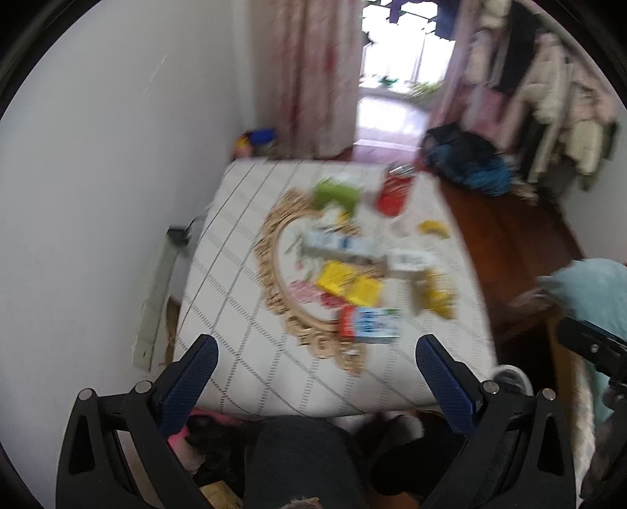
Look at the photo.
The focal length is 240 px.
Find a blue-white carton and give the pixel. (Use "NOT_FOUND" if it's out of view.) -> (372, 325)
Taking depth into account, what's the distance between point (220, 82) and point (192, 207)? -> About 637 mm
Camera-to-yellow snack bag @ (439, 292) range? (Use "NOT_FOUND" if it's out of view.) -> About 354 mm
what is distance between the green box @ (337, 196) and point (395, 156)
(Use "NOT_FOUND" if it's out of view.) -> About 1281 mm
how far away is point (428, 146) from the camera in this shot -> About 1370 mm
